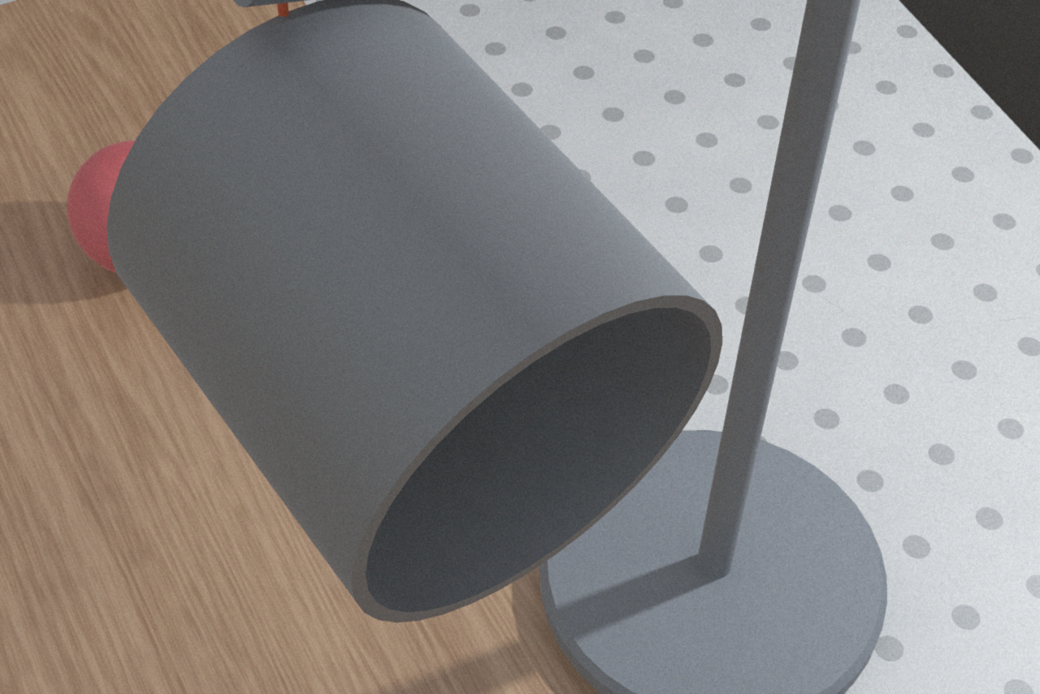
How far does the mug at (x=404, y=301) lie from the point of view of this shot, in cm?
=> Roughly 26.6 cm.
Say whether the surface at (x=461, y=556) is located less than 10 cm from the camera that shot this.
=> No.
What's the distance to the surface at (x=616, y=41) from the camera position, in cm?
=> Roughly 87.2 cm.
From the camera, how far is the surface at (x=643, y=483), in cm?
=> Roughly 66.1 cm.
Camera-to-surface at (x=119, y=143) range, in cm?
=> Roughly 72.4 cm.
